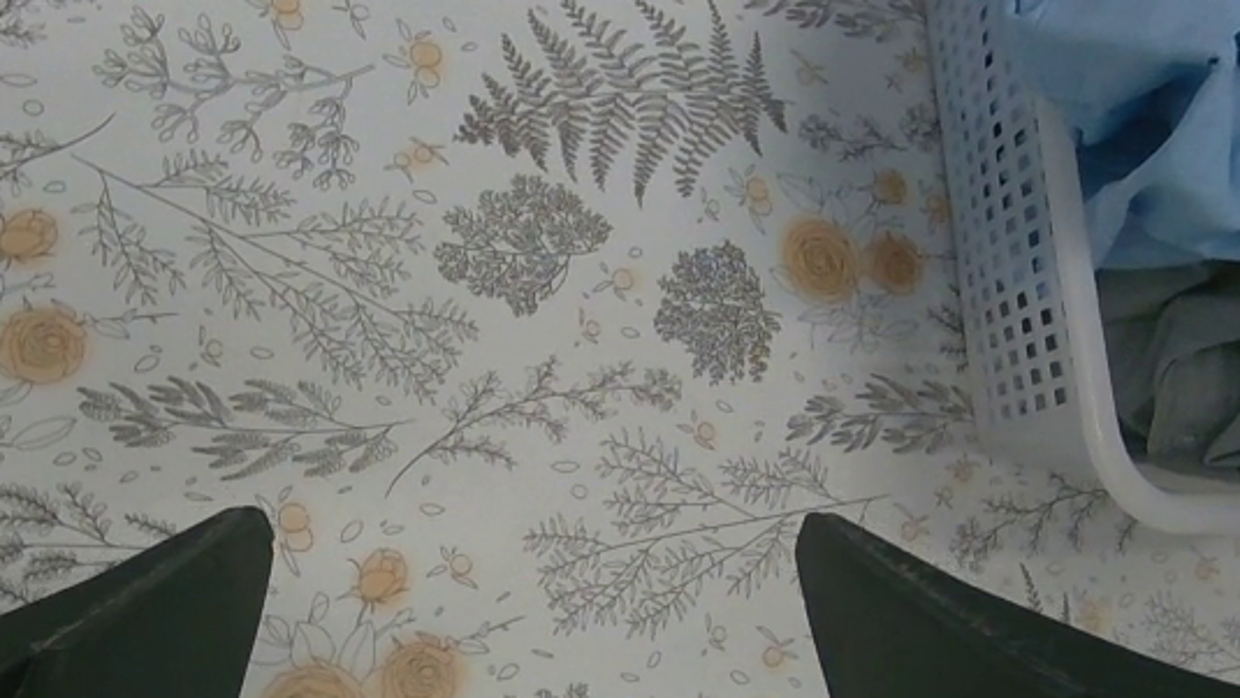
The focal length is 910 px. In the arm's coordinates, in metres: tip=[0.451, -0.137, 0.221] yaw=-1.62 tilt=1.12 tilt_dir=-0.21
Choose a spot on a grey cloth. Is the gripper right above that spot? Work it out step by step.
Grey cloth: at (1199, 337)
Going straight down, the gripper lands at: (365, 578)
Gap right in the picture ~ 0.284 m
Gap up in the picture ~ 0.088 m
Picture right, in the arm's axes = (cos(yaw), sin(yaw)) = (cos(-1.62), sin(-1.62)) = (-0.049, -0.999)
Picture up, in the arm's axes = (-sin(yaw), cos(yaw)) = (0.999, -0.049)
Move = gap right * picture right + gap up * picture up = 0.284 * (-0.049, -0.999) + 0.088 * (0.999, -0.049) = (0.074, -0.288) m
New position = tip + move = (0.451, -0.137) + (0.074, -0.288) = (0.525, -0.425) m
Distance to move = sqrt(0.074**2 + (-0.288)**2) = 0.297 m
Lined up (within 0.02 m)? 0.297 >= 0.02, so no
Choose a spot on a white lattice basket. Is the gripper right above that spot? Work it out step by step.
White lattice basket: at (1046, 402)
Going straight down, the gripper lands at: (365, 578)
Gap right in the picture ~ 0.252 m
Gap up in the picture ~ 0.070 m
Picture right, in the arm's axes = (cos(yaw), sin(yaw)) = (cos(-1.62), sin(-1.62)) = (-0.049, -0.999)
Picture up, in the arm's axes = (-sin(yaw), cos(yaw)) = (0.999, -0.049)
Move = gap right * picture right + gap up * picture up = 0.252 * (-0.049, -0.999) + 0.070 * (0.999, -0.049) = (0.058, -0.255) m
New position = tip + move = (0.451, -0.137) + (0.058, -0.255) = (0.509, -0.392) m
Distance to move = sqrt(0.058**2 + (-0.255)**2) = 0.262 m
Lined up (within 0.02 m)? 0.262 >= 0.02, so no
